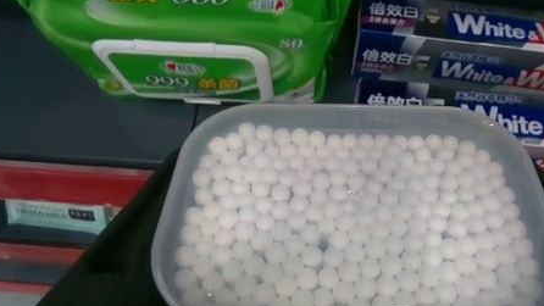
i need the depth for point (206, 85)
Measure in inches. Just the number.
12.0
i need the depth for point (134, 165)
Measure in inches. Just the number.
12.9
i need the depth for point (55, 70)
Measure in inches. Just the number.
14.7
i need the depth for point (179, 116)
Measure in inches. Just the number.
13.5
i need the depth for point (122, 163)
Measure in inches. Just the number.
13.0
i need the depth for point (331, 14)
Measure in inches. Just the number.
9.9
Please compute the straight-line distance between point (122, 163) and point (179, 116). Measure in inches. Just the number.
2.3
